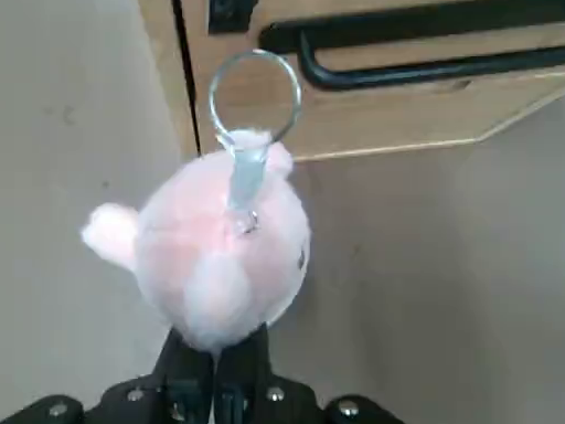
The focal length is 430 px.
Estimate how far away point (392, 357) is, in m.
0.443
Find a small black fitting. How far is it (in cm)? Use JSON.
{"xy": [232, 10], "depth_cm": 19.6}
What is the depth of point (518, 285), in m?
0.464
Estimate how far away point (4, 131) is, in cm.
46.6
